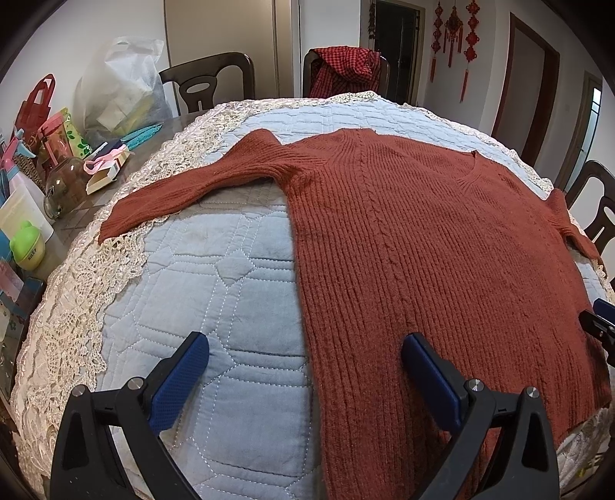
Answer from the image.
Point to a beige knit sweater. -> I'd need a view that shows the beige knit sweater, and this one doesn't.
Distance to the spot at pixel (215, 290) exceeds distance to the spot at pixel (396, 327) by how much? -> 2.3 cm.
Is the spot at pixel (463, 239) or is the spot at pixel (487, 209) the farther one from the camera? -> The spot at pixel (487, 209).
At which pixel can you see a rust-red knit sweater, and how far away, in centimetres? -> (404, 250), 14.9 cm
How much more distant than the spot at pixel (178, 141) is the red checked garment seen at (346, 71)? -> 39.6 cm.
Find the distance between the bare blue quilted cover seen at (215, 277) and the camera. -> 14.4 cm.
